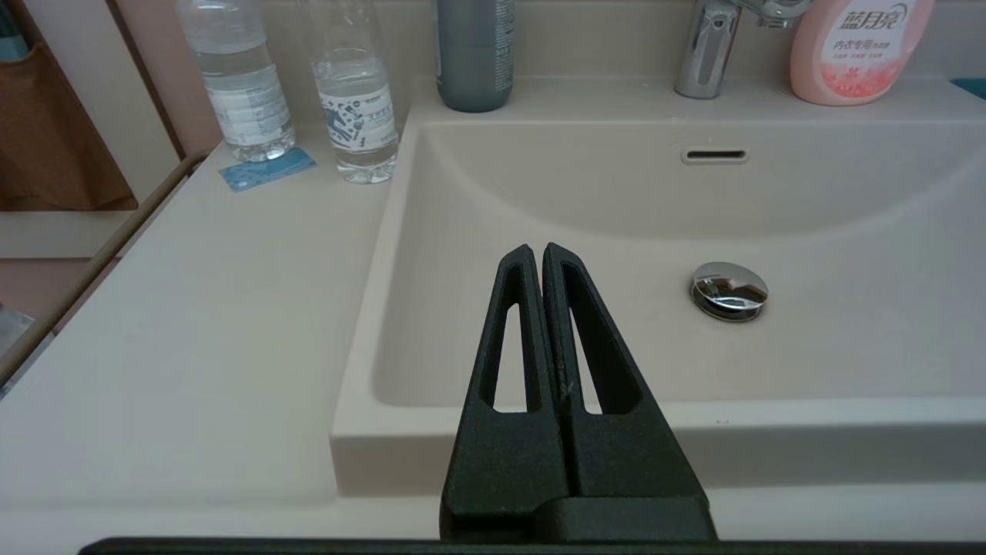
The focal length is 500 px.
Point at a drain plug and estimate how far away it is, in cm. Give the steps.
Location: (728, 287)
Edges: (692, 278), (763, 306)
Size in the image = √((763 - 692)² + (306 - 278)²) = 76 px
Actual size ≈ 6.4 cm
Depth = focal length · actual size / size in the image = 500 · 6.4 / 76 = 42.1 cm
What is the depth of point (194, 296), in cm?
36.3
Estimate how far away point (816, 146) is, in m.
0.479
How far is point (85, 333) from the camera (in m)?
0.337
